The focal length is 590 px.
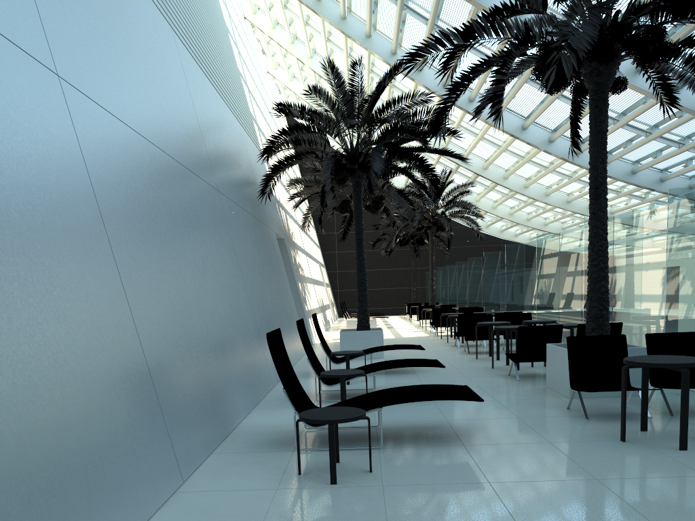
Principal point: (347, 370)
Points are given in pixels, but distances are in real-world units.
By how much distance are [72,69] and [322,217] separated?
53.0 feet

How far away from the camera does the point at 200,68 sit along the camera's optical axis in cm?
1085

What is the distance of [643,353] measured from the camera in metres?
7.73

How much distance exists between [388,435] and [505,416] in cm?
159

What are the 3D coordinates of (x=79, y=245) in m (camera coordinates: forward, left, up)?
(4.09, 1.85, 0.87)

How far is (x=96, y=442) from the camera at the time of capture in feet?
11.9

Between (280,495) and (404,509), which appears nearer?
(404,509)

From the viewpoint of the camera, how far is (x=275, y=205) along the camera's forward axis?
1764 centimetres

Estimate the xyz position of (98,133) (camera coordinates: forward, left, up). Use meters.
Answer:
(4.96, 2.09, 1.99)

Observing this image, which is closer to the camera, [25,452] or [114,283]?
[25,452]

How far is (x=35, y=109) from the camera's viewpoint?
13.0ft

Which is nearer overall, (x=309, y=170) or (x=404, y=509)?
(x=404, y=509)

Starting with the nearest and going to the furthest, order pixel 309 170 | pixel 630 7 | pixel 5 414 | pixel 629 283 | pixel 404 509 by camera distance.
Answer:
pixel 5 414 < pixel 404 509 < pixel 630 7 < pixel 629 283 < pixel 309 170

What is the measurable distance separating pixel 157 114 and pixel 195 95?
304 centimetres

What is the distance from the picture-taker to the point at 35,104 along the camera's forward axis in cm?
398

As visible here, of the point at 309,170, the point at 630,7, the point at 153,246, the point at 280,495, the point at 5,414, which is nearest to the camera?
the point at 5,414

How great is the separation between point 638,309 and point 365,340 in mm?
5856

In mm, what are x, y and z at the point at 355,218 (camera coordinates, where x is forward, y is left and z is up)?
(13718, -197, 3521)

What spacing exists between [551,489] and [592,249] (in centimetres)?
487

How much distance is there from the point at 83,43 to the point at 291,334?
883 centimetres

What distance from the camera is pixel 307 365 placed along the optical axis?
12.7 meters

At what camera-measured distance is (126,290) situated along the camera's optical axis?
15.4ft

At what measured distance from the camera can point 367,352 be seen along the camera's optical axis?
10989 mm
